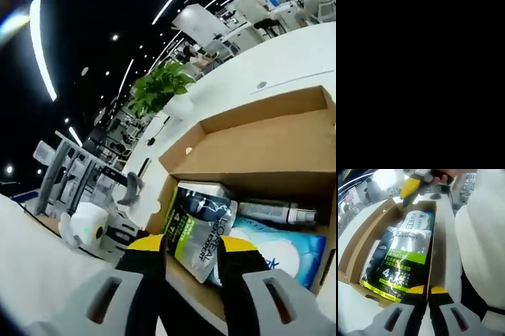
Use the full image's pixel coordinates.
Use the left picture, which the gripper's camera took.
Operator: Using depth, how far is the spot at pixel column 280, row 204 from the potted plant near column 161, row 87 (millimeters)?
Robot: 666
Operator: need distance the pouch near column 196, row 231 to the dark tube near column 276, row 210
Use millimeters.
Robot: 115
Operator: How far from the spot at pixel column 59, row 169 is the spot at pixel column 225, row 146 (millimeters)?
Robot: 2614
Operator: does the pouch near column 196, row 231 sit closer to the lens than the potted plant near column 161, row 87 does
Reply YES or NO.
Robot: YES
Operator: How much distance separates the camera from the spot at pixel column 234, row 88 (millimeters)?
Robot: 464
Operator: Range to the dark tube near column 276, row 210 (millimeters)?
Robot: 139
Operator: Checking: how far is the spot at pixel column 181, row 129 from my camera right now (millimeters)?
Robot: 682
